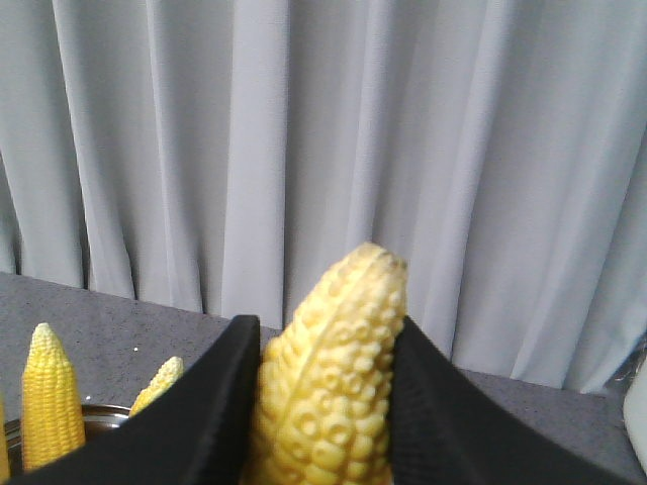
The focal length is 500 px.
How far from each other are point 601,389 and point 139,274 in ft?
2.299

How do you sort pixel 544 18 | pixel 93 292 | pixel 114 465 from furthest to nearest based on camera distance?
pixel 93 292, pixel 544 18, pixel 114 465

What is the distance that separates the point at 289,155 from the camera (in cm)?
64.9

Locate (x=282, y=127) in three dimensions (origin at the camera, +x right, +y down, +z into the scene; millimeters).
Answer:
(-50, -124, 621)

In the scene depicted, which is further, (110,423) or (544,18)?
(544,18)

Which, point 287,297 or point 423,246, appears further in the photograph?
point 287,297

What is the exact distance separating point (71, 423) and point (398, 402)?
0.419 metres

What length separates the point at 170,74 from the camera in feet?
2.064

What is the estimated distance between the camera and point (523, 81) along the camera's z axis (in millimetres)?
553

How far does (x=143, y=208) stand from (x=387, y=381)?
2.371 ft

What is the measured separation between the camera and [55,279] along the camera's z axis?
0.848 meters

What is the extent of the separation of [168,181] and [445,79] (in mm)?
381

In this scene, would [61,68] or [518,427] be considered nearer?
[518,427]

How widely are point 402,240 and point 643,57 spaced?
1.100 ft

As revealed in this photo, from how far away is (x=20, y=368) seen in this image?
67.4 cm

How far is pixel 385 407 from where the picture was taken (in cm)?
7.8

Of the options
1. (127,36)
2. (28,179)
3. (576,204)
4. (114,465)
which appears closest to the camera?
(114,465)

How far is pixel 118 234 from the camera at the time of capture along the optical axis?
0.773 metres

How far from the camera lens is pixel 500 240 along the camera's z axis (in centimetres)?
64.5

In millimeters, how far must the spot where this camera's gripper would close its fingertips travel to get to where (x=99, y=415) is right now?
412

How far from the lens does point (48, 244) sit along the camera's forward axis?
0.812m

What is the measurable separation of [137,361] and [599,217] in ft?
2.040

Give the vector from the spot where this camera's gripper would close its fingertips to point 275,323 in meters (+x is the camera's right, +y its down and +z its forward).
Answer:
(-0.074, 0.119, 0.656)

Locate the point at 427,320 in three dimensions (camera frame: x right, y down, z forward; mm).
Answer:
(147, 132, 711)

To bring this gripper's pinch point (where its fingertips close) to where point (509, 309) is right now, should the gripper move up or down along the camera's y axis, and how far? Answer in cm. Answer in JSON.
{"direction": "down", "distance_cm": 8.2}

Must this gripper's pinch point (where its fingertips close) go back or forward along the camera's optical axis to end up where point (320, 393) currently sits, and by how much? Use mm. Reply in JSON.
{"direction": "back", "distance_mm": 35}

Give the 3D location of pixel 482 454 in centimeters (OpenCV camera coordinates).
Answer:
(2.1, 3.0, 6.7)
